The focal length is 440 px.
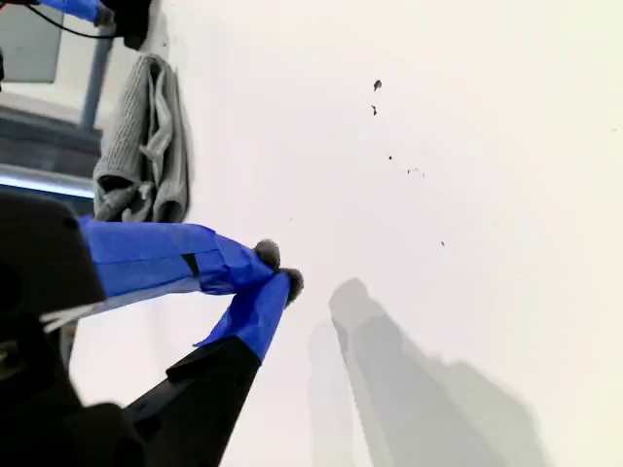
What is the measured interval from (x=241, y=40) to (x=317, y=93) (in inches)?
4.31

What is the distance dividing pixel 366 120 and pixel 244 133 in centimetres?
10.8

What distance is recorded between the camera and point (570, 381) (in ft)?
0.29

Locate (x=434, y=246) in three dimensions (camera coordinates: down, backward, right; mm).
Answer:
(4, -122, 33)

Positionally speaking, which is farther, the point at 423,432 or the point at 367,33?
the point at 367,33

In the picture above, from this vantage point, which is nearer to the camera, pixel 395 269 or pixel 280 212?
pixel 395 269

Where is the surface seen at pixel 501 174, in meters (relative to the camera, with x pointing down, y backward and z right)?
(-0.014, -0.107, 0.045)

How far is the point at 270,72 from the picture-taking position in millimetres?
228

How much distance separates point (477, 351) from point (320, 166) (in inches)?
3.76

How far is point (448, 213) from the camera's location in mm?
119

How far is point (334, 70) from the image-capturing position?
0.18 m

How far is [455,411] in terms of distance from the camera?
11.0cm

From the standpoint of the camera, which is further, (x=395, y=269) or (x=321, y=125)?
(x=321, y=125)

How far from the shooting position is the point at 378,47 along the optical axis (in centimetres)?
15.4

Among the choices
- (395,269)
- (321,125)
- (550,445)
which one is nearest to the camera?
(550,445)

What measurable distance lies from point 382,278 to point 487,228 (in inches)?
1.55

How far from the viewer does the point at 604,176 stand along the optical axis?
0.290 feet

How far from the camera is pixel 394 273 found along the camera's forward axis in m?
0.13

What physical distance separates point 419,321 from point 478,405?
0.03m

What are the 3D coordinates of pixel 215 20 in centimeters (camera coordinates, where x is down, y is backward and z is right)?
(-14.8, -31.0, -7.0)

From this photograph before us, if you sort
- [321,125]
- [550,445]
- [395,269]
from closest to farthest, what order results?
[550,445], [395,269], [321,125]

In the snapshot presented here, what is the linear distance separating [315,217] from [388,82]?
0.06m

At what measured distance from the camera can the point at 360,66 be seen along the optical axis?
162 millimetres
